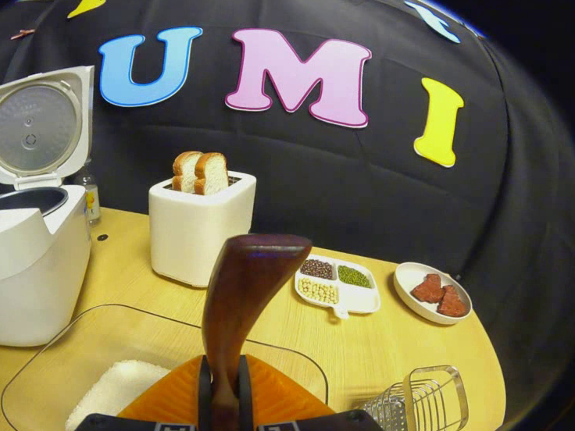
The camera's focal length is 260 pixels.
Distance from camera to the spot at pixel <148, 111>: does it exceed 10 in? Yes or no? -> yes
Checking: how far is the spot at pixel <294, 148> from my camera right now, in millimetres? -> 624 mm
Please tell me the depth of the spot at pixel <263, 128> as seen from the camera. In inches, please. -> 23.8 in
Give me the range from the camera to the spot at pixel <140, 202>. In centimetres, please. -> 66.5 cm
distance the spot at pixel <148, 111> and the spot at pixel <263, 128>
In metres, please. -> 0.324 m
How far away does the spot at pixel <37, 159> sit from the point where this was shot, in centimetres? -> 26.1 cm
